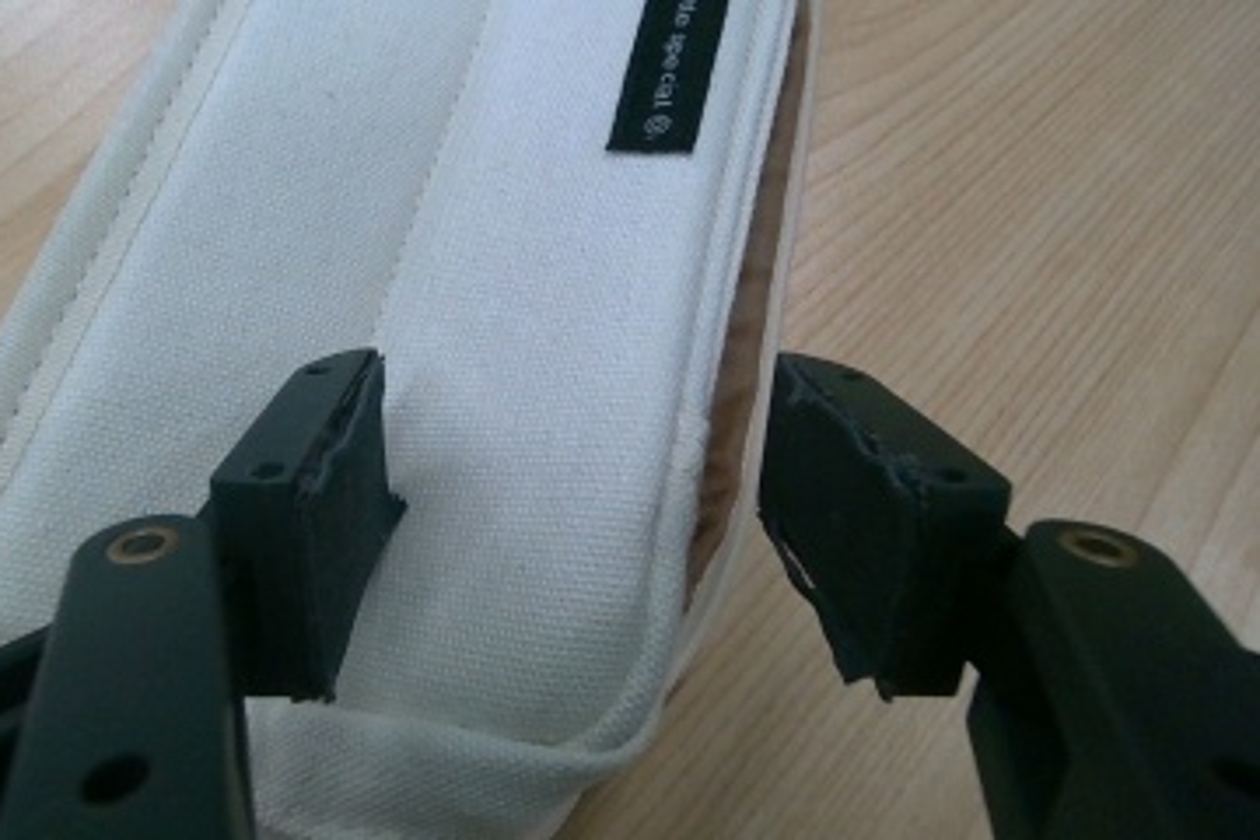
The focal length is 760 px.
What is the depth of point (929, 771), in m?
0.12
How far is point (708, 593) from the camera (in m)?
0.12
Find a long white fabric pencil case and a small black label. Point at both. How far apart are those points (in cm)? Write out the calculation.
Long white fabric pencil case: pixel (470, 183), depth ≈ 14.6 cm
Small black label: pixel (670, 68), depth ≈ 14.8 cm
Gap in the image plane ≈ 4.5 cm
Depth gap = 14.8 − 14.6 = 0.2 cm
Straight-line distance = √(gap in the image plane² + depth gap²) = √(4.5² + 0.2²) = 4.5 cm
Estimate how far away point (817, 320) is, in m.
0.15
